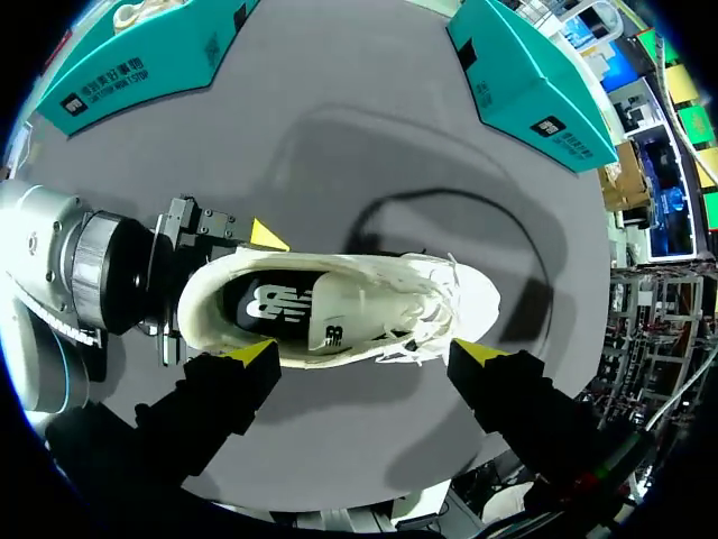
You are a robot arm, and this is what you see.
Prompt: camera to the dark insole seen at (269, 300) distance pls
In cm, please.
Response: 17.6 cm

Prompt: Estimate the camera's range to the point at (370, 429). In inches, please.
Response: 9.2 in

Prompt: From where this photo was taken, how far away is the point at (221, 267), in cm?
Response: 11.6 cm

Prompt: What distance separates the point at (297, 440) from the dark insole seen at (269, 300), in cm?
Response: 18.4 cm

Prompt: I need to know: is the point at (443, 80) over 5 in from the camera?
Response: yes

